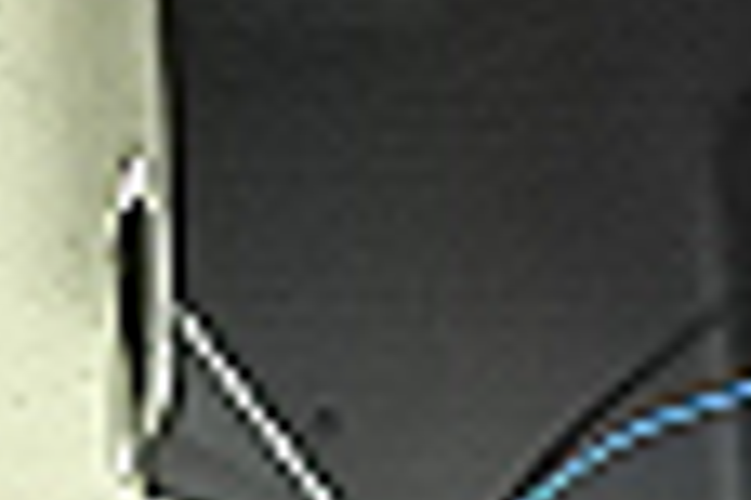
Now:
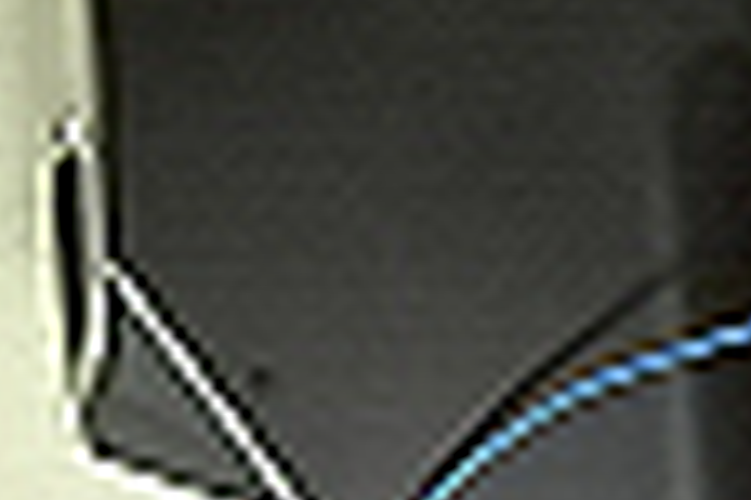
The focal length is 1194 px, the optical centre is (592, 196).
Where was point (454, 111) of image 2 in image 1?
[509, 162]
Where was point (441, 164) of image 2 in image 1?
[497, 213]
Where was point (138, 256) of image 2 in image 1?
[205, 303]
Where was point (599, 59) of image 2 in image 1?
[648, 110]
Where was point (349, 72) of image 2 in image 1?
[408, 124]
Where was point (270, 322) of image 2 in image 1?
[333, 367]
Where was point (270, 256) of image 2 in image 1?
[333, 303]
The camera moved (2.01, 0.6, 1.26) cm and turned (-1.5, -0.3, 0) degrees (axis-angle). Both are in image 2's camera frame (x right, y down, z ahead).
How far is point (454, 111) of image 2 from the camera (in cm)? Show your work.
Same point in image 1: (509, 162)
Lens distortion: small
With the camera's turn undone = (509, 162) rotated by (1.5, 0.3, 0) degrees = (515, 131)
Parallax in x = 515 - 454 = 61 px
Pixels from centre = 515 - 592 = -77 px
Depth = (focal length × move right - pixels from centre × move ahead) / parallax = (1194 × 2.01 - (-77) × 1.26) / 61 = (2399.94 - (-97.02)) / 61 = 2496.96 / 61 = 40.9 cm
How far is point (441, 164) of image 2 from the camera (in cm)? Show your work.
Same point in image 1: (497, 213)
Lens distortion: small
With the camera's turn undone = (497, 213) rotated by (1.5, 0.3, 0) degrees = (503, 182)
Parallax in x = 503 - 441 = 62 px
Pixels from centre = 503 - 592 = -89 px
Depth = (focal length × move right - pixels from centre × move ahead) / parallax = (1194 × 2.01 - (-89) × 1.26) / 62 = (2399.94 - (-112.14)) / 62 = 2512.08 / 62 = 40.5 cm
